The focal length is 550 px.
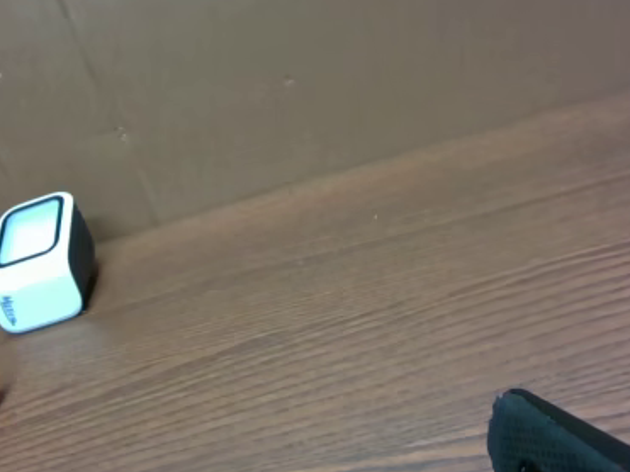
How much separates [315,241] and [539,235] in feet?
0.603

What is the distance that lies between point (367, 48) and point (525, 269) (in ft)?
0.944

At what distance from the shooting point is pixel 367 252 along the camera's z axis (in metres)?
0.483

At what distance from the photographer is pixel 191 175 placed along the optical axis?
0.624 m

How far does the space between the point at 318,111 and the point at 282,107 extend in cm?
3.9

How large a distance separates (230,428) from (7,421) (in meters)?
0.193

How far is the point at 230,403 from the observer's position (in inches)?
14.38

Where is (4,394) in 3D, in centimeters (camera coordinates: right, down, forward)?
(-25.9, 13.4, 43.0)

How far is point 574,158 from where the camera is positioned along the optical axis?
20.83 inches

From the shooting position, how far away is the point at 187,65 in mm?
566

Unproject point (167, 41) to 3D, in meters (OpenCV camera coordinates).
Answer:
(-0.154, -0.203, 0.551)

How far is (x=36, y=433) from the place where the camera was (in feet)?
1.251

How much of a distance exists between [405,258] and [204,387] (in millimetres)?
188

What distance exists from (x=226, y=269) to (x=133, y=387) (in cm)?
15.1

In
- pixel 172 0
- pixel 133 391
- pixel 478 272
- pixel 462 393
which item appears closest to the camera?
pixel 462 393

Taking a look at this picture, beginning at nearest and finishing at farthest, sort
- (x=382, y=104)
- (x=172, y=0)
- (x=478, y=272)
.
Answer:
(x=478, y=272) < (x=172, y=0) < (x=382, y=104)

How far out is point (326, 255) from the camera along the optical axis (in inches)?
19.43

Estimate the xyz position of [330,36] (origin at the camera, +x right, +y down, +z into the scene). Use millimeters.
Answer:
(14, -206, 568)

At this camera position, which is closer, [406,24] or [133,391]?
[133,391]

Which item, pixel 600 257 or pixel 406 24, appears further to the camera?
pixel 406 24

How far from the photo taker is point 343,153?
629mm

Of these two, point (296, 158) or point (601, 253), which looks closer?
point (601, 253)

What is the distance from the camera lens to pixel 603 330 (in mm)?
349
